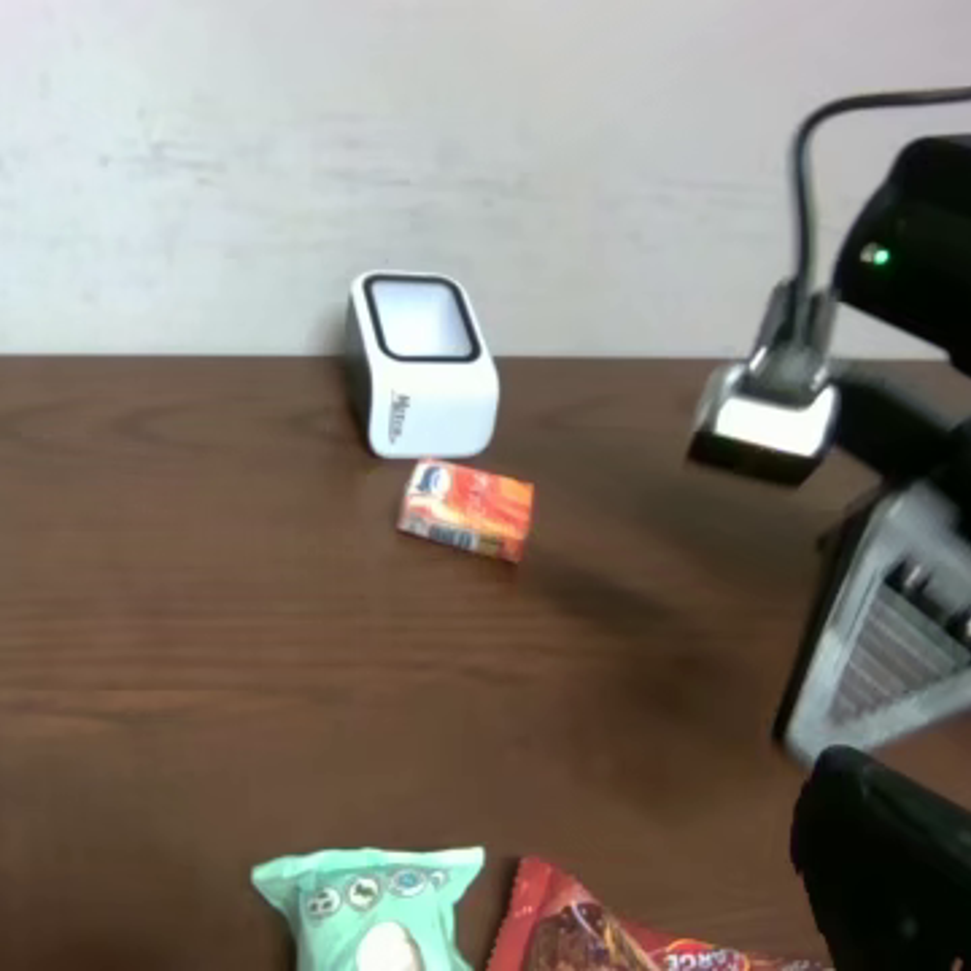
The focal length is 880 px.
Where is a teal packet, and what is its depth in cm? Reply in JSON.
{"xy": [362, 902], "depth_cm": 30.2}
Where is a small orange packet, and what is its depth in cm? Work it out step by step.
Position in the image: (465, 503)
Opposite edges: (406, 494), (529, 525)
Size in the image = sqrt((529 - 406)^2 + (525 - 494)^2) = 127 px
Actual size ≈ 7.5 cm
Depth = focal length * actual size / size in the image = 880 * 7.5 / 127 = 52.0 cm
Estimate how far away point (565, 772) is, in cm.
39.5
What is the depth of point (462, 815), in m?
0.369
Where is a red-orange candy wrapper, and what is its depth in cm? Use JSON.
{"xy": [562, 931], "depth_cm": 33.1}
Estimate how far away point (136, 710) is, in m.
0.389
